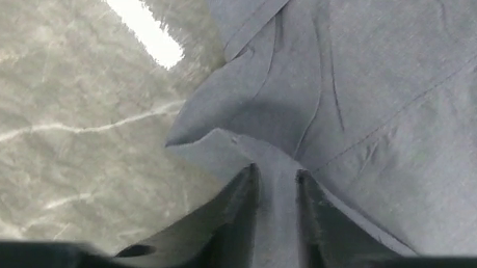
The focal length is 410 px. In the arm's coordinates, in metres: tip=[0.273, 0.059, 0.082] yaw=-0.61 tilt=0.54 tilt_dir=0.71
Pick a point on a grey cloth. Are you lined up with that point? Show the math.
Grey cloth: at (424, 30)
Where the gripper would land: (264, 121)
Offset right in the image ≈ 0.078 m
Offset up in the image ≈ 0.046 m
Image right, in the arm's axes = (cos(yaw), sin(yaw)) = (cos(-0.61), sin(-0.61)) = (0.820, -0.573)
Image up, in the arm's axes = (-sin(yaw), cos(yaw)) = (0.573, 0.820)
Move = offset right × image right + offset up × image up = 0.078 × (0.820, -0.573) + 0.046 × (0.573, 0.820) = (0.090, -0.007) m
Target = tip + move = (0.273, 0.059) + (0.090, -0.007) = (0.363, 0.052) m
Length of the move = √(0.090² + (-0.007)²) = 0.090 m
Lined up (within 0.02 m)? 0.090 ≥ 0.02, so no
